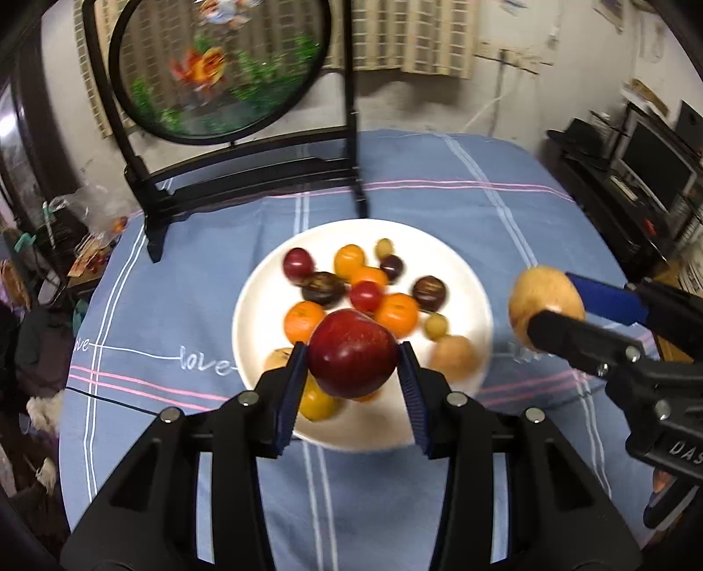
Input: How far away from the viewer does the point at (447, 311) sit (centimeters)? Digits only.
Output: 27.3
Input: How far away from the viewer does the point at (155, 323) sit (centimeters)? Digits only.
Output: 27.5
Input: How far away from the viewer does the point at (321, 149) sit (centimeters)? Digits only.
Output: 48.9
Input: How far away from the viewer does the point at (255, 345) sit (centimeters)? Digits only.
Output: 24.9
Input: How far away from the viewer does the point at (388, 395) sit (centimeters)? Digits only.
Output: 22.9
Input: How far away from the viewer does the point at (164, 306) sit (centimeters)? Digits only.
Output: 29.1
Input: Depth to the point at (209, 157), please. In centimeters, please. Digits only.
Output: 32.1
